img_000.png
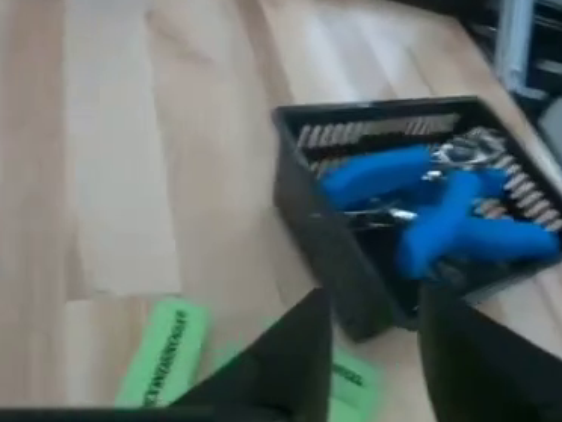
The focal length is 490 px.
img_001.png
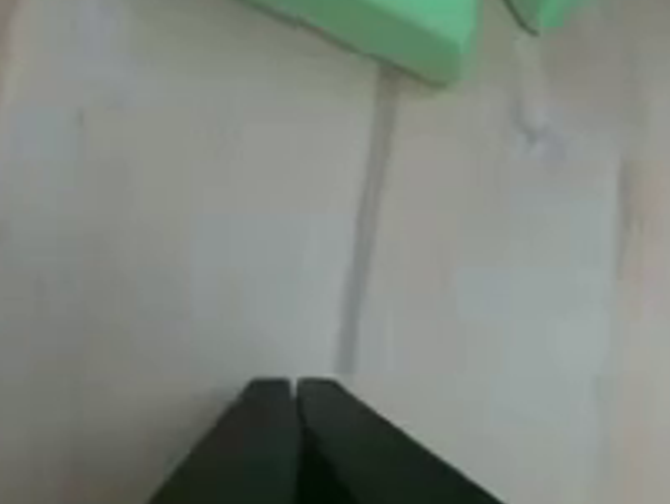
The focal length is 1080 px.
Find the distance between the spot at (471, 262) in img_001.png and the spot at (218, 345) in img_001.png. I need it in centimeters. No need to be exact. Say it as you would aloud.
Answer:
Four centimetres
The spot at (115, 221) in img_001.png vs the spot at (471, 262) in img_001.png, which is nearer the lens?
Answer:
The spot at (115, 221) in img_001.png
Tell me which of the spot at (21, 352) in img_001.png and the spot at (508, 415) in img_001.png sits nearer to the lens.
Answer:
The spot at (21, 352) in img_001.png
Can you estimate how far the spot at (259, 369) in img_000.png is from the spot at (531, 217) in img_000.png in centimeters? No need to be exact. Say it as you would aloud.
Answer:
Twenty-five centimetres
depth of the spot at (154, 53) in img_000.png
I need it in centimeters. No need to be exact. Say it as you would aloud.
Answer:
Thirty centimetres
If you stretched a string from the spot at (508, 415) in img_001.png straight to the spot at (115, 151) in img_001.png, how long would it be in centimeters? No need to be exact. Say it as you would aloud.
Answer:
Six centimetres
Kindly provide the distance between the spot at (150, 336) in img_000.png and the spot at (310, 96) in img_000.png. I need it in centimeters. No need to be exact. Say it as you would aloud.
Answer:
Twenty centimetres
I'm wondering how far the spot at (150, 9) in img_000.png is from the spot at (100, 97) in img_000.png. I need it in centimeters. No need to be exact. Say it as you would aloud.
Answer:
Nine centimetres
